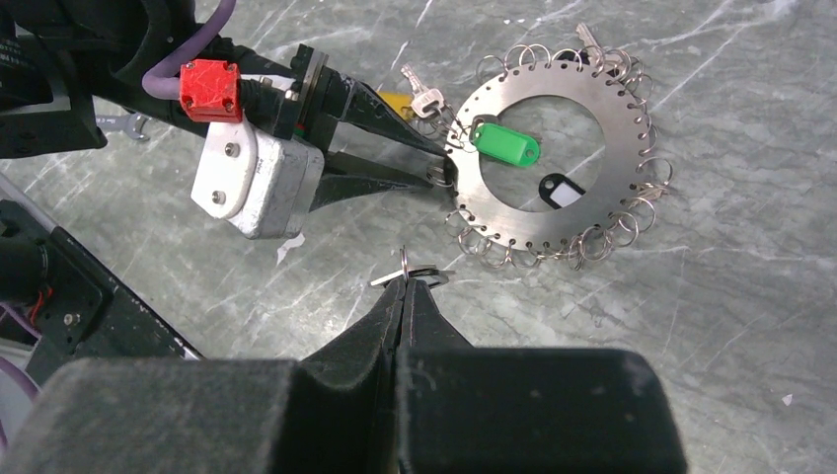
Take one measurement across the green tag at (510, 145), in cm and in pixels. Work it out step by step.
Physical span: about 4.8 cm
Opposite edges: (475, 133), (538, 156)
Apparent span = sqrt((538 - 475)^2 + (156 - 133)^2) = 67 px
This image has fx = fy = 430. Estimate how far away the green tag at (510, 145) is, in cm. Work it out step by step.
Depth = focal length * physical span / apparent span = 430 * 4.8 / 67 = 30.8 cm
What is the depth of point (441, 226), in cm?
31.9
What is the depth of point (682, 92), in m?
0.28
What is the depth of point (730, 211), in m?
0.27
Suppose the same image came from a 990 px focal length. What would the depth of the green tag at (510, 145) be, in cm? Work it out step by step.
Depth = focal length * physical span / apparent span = 990 * 4.8 / 67 = 70.9 cm
